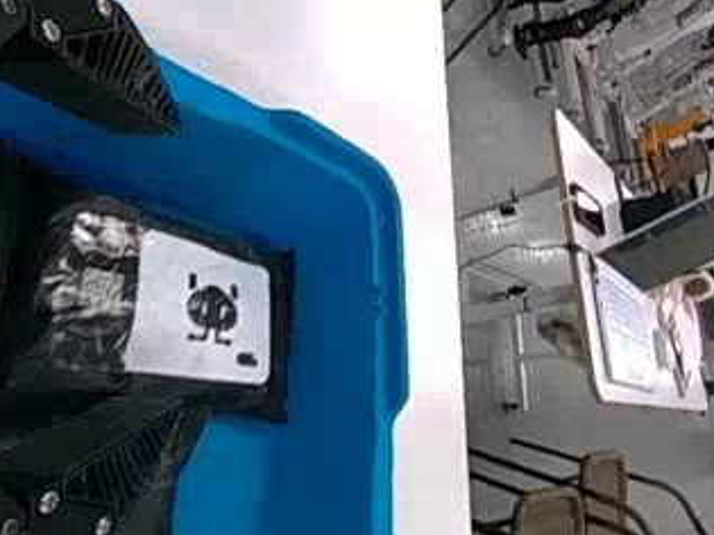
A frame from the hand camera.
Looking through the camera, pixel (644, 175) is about 4.665 m away.
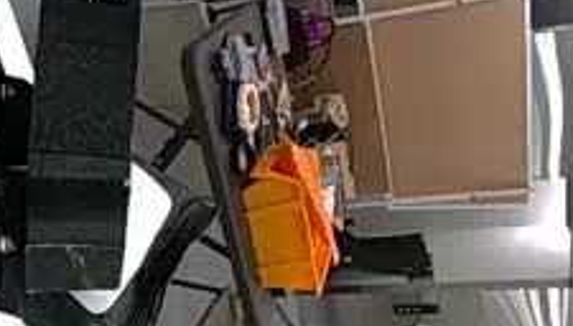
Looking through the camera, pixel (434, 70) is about 3.287 m away.
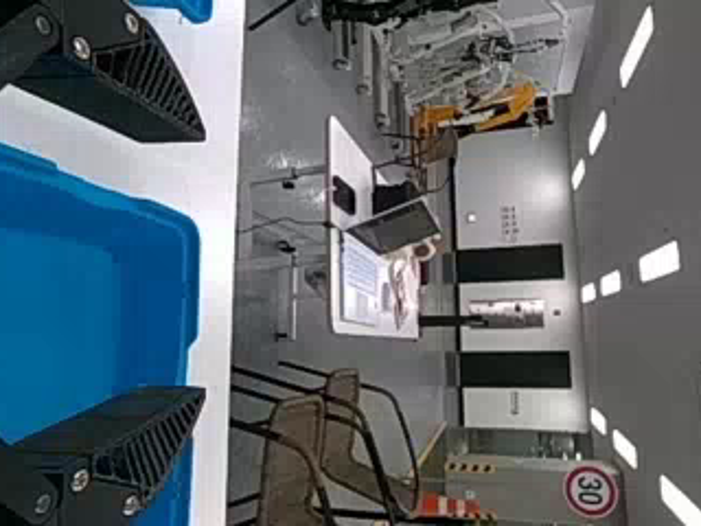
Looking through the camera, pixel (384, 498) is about 1.672 m away.
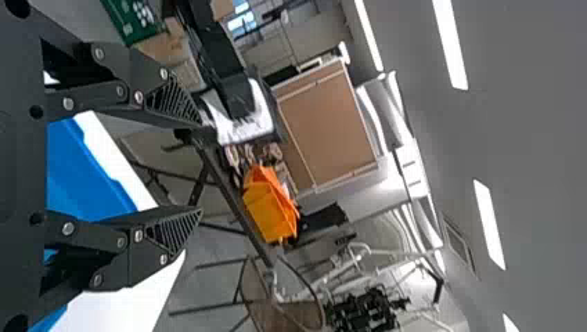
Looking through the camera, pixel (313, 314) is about 1.965 m away.
